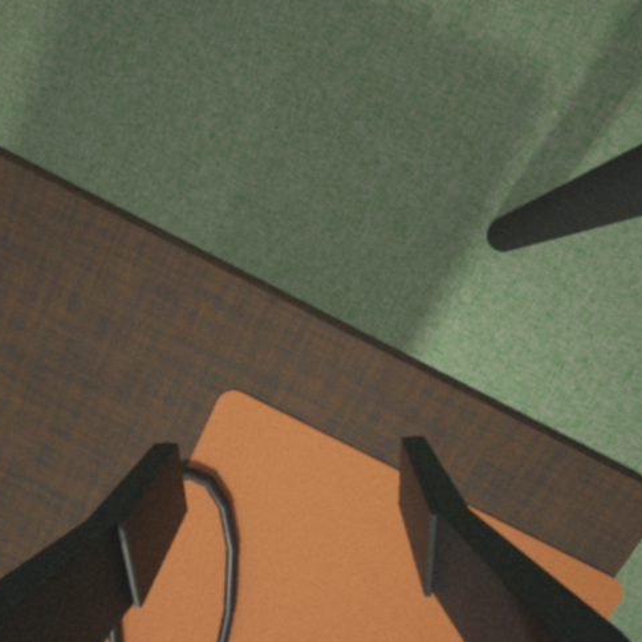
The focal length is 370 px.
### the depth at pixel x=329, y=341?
17.9 cm

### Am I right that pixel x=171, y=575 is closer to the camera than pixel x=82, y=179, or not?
yes

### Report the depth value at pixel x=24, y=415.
19.7 cm

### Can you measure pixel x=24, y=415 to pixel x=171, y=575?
11.5 cm

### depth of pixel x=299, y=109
97.9 cm

